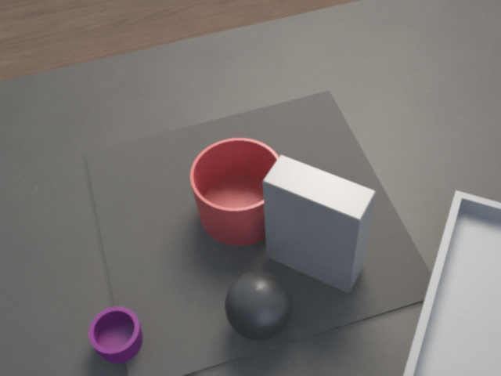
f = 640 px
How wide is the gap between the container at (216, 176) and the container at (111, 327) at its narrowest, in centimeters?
about 10.2 cm
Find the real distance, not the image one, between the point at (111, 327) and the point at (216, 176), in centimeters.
about 17.0 cm
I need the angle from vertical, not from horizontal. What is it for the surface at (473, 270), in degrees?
about 90 deg
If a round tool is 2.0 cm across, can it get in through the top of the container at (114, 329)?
yes
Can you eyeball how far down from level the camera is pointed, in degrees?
about 52 deg
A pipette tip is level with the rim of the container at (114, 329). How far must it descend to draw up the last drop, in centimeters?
about 1.7 cm
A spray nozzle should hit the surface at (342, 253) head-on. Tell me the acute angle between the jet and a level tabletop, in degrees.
about 0 deg
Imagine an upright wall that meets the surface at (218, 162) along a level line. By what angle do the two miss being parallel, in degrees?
about 2 deg
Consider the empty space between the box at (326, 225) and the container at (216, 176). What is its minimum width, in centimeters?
about 0.5 cm
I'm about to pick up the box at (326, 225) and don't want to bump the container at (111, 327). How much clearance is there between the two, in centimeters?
about 12.4 cm
